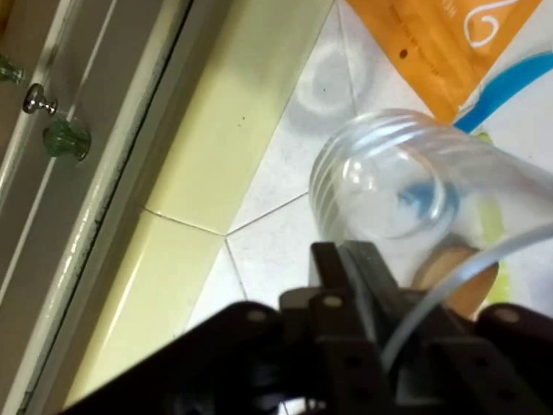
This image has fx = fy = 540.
- farther from viewpoint the point at x=484, y=124 vs the point at x=136, y=299: the point at x=484, y=124
- farther from viewpoint the point at x=187, y=153 vs the point at x=44, y=7: the point at x=44, y=7
- 3D dist the orange packet seen at x=434, y=30 to the point at x=484, y=124: 109 mm
- straight-line distance the point at x=44, y=7 to the point at x=187, y=153: 526 mm
